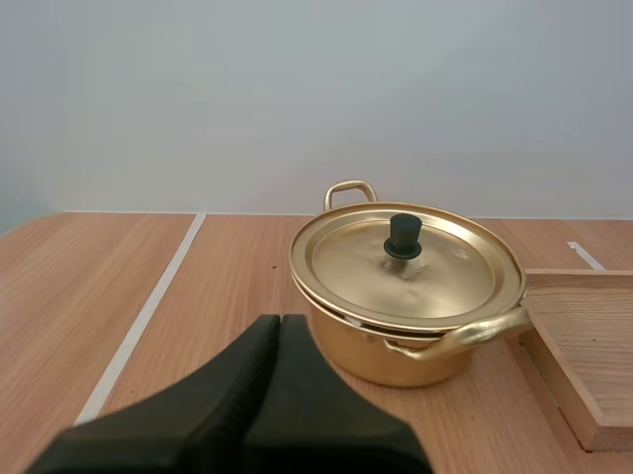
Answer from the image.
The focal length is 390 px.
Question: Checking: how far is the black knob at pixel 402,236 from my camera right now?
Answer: 27.0 cm

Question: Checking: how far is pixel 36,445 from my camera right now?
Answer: 23.0 cm

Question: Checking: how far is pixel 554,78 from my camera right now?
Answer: 40.9 cm

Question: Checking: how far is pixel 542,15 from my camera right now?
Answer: 37.8 cm

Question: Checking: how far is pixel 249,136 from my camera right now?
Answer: 44.3 cm

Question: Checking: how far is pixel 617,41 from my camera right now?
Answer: 39.1 cm

